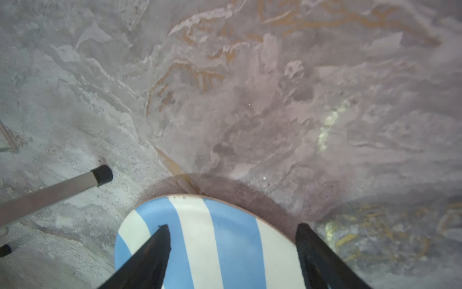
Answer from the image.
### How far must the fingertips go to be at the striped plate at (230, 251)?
1.5 inches

